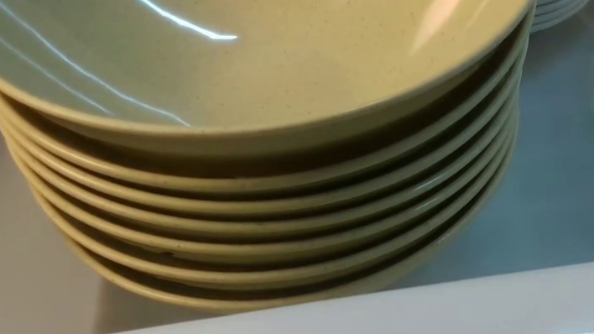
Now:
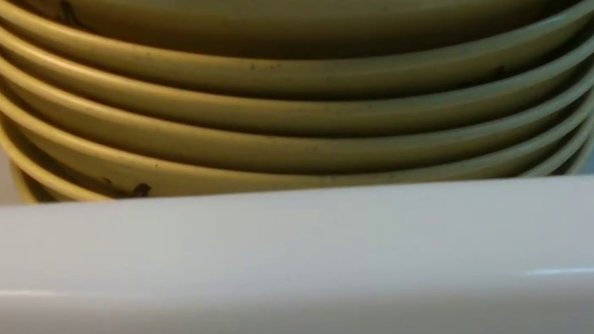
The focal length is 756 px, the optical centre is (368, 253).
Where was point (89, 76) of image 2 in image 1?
[122, 192]
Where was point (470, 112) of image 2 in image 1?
[406, 183]
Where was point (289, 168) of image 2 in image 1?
[277, 239]
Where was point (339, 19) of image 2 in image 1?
[303, 149]
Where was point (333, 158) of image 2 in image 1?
[309, 231]
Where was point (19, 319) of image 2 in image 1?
out of view
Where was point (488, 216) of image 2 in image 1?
[414, 320]
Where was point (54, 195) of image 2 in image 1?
[97, 251]
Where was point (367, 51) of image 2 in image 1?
[325, 160]
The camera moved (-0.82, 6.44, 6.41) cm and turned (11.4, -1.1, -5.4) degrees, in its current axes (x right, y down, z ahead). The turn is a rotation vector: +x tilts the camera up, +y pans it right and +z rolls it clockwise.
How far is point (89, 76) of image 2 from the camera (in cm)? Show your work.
Match in image 1: (122, 192)
Lens distortion: small
Corrected for the turn = (122, 192) rotated by (-11.4, 1.1, 5.4) degrees = (137, 320)
Disparity in y = 320 - 76 = 244 px
Pixels from centre = 320 - 253 = 67 px
Depth = (focal length * move down - pixels from centre * move ahead) / disparity = (756 * 6.44 - 67 * 6.41) / 244 = (4868.64 - 429.47) / 244 = 4439.17 / 244 = 18.2 cm
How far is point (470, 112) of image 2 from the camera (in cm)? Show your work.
Match in image 1: (406, 183)
Lens distortion: small
Corrected for the turn = (406, 183) rotated by (-11.4, 1.1, 5.4) degrees = (420, 338)
Disparity in y = 338 - 112 = 226 px
Pixels from centre = 338 - 253 = 85 px
Depth = (focal length * move down - pixels from centre * move ahead) / disparity = (756 * 6.44 - 85 * 6.41) / 226 = (4868.64 - 544.85) / 226 = 4323.79 / 226 = 19.1 cm
